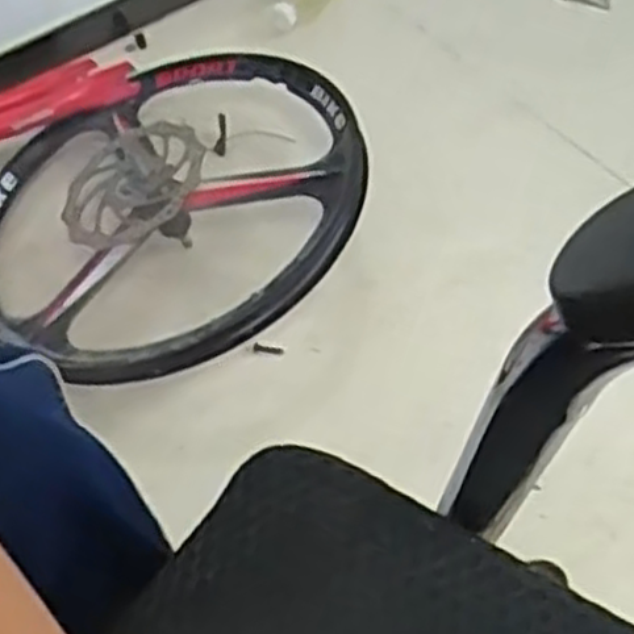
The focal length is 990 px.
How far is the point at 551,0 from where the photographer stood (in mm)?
1280

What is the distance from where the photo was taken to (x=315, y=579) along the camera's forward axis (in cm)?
34.7

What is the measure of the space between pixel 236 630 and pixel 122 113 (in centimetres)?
84.0

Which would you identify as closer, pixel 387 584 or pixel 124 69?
pixel 387 584

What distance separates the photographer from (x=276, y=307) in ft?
2.88

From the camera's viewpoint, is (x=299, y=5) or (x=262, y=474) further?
(x=299, y=5)

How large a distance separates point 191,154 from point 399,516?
0.64 meters

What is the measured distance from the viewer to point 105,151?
3.493ft

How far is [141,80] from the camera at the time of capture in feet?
3.71

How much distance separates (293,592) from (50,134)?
0.87 metres

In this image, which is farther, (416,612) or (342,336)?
(342,336)

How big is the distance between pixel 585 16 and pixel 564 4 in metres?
0.04

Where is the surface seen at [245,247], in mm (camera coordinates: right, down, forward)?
(-79, -76, 1110)

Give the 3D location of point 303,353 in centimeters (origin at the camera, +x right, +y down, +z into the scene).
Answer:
(-1.3, 3.6, 97.9)

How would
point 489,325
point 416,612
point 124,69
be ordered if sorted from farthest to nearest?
point 124,69 → point 489,325 → point 416,612

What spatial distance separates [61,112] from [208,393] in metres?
0.38

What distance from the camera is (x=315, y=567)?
1.149ft

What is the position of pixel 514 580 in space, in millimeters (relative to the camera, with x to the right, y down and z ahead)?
(70, 94, 347)

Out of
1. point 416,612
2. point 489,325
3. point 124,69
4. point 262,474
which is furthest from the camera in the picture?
point 124,69

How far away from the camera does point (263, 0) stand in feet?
3.97

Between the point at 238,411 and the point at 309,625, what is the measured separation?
0.68 metres

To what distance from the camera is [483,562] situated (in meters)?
0.35

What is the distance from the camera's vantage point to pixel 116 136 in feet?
3.58
